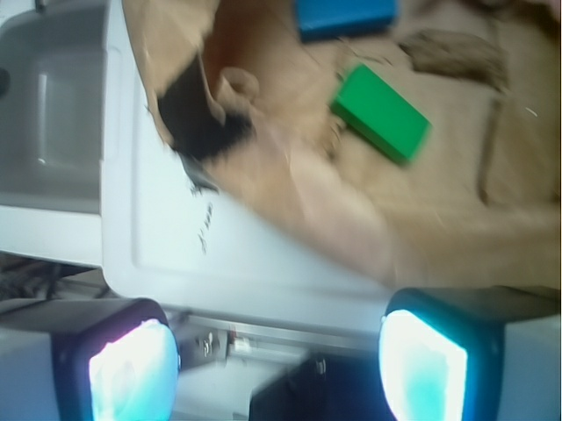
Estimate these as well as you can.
| estimated width of the block near (365, 103) | 3.2 cm |
| object length the block near (365, 103) | 6.1 cm |
| depth of the block near (365, 103) | 16.7 cm |
